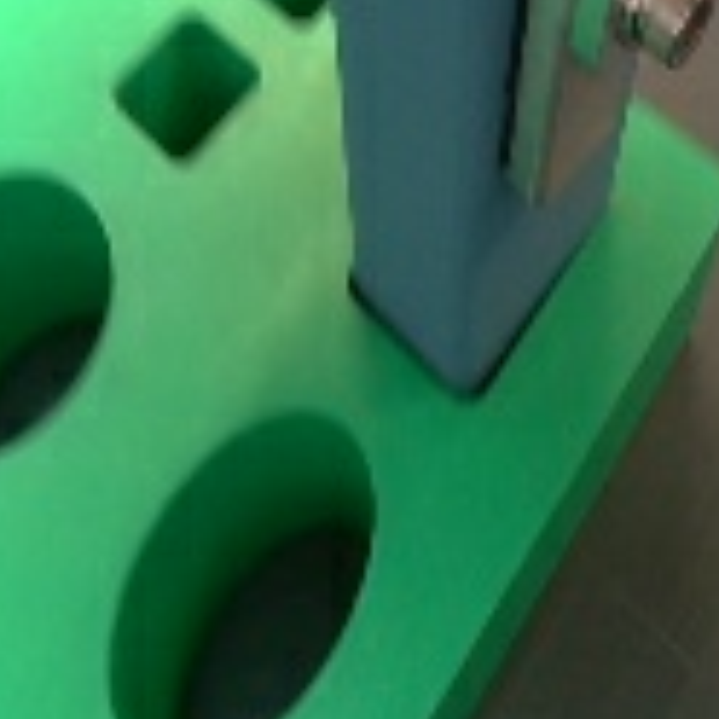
Can you tell how far the spot at column 147, row 547 is from the camera? In millimeters, please. Number only.
174
The spot at column 669, row 594 — depth? In millimeters, please. Number only.
210
How much further away from here is the spot at column 559, row 692 than the spot at column 136, row 600? In millimeters, please. Number only.
30
how far is the spot at column 136, row 600 from the spot at column 362, row 246 in real life
In millimeters, please. Number only.
65
How far does the spot at column 333, row 153 lie from the point of view of this shot? In millimeters, please. Number only.
200
In this picture, how far from the camera is the spot at column 362, row 246? In millimeters, please. Number only.
175
